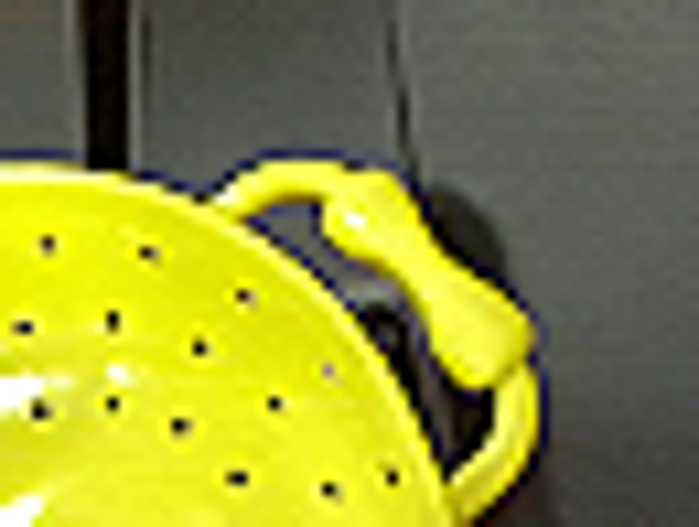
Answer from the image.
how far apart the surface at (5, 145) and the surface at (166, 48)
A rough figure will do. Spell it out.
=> Five inches.
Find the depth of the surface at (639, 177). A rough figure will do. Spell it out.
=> Sixteen inches.
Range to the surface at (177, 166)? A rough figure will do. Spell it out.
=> Twenty-two inches.
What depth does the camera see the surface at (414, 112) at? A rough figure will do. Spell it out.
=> Eighteen inches.
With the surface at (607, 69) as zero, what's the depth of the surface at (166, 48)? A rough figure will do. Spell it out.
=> Seven inches.
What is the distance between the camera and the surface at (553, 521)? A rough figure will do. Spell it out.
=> Sixteen inches.
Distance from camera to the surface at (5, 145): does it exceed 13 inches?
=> Yes.
